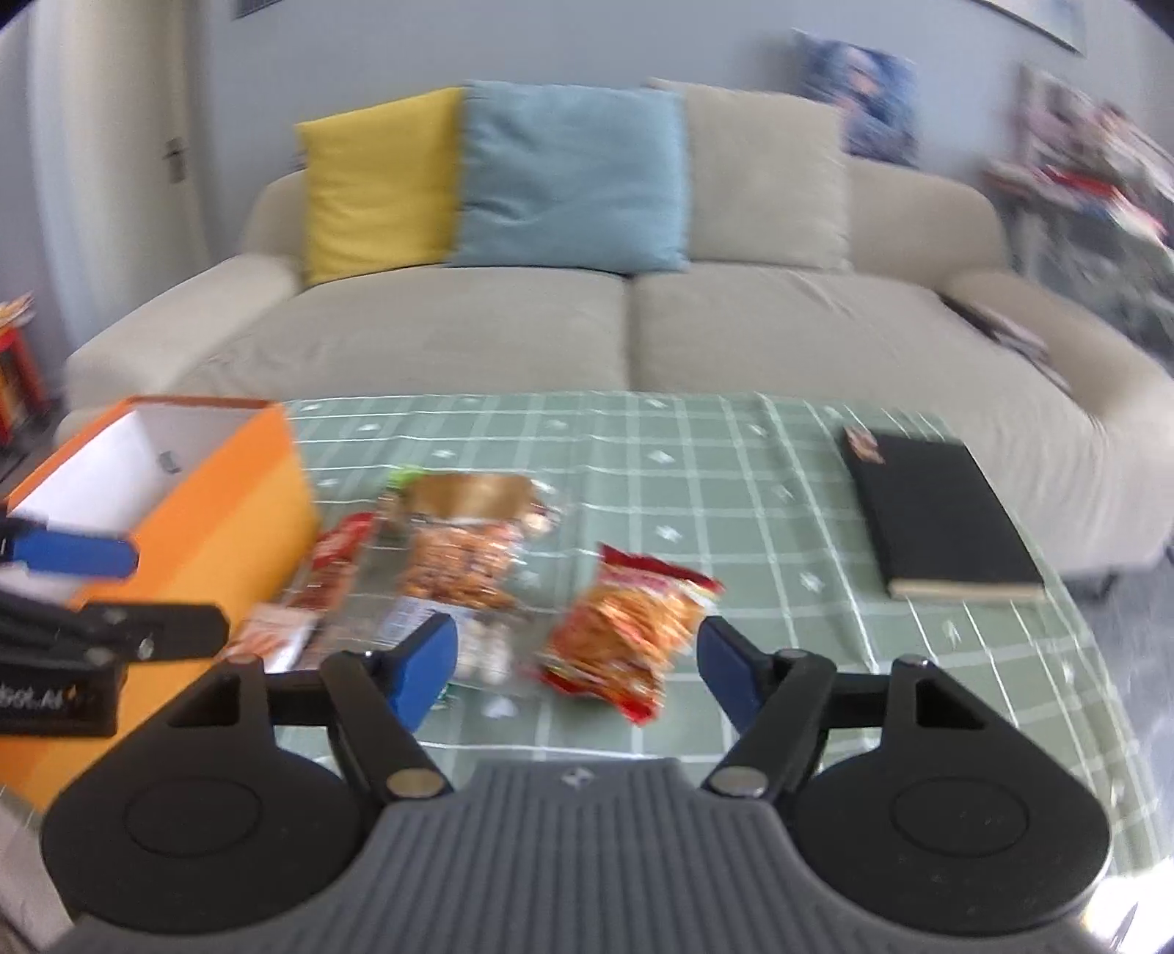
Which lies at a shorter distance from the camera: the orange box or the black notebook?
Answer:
The orange box, it seems.
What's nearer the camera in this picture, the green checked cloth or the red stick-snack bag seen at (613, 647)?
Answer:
The red stick-snack bag is the nearer one.
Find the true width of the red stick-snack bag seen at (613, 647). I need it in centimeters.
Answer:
Somewhere near 5.7 centimeters.
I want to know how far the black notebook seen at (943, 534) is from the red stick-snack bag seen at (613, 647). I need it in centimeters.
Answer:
About 27.7 centimeters.
